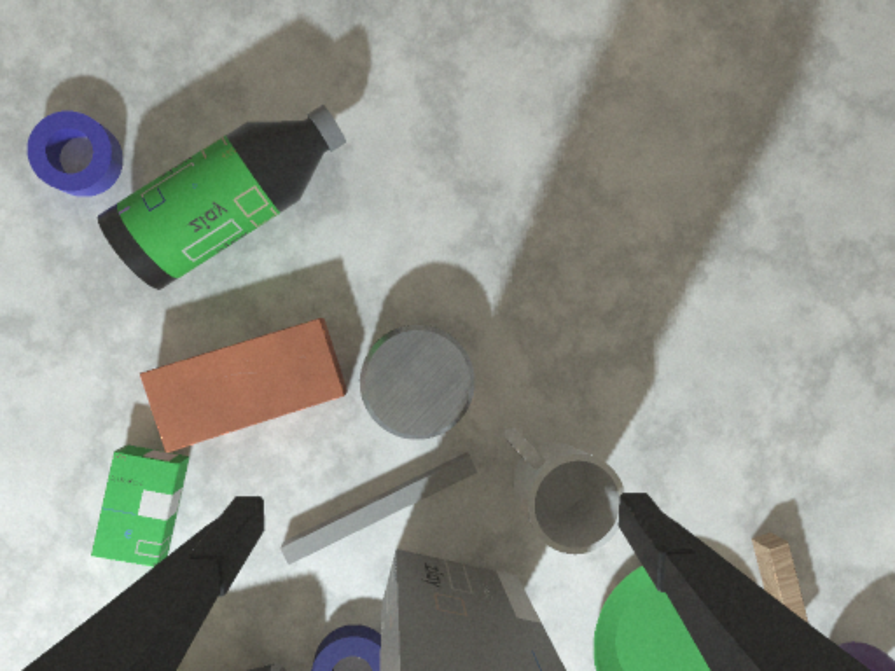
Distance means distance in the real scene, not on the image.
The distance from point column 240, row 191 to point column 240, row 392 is 0.140 meters.
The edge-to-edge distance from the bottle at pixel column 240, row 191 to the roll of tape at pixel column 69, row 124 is 0.028 meters.
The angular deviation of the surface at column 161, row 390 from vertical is 90°.
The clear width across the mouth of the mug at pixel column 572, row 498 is 0.061 meters.
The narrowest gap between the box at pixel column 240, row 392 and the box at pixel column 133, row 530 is 0.008 meters.
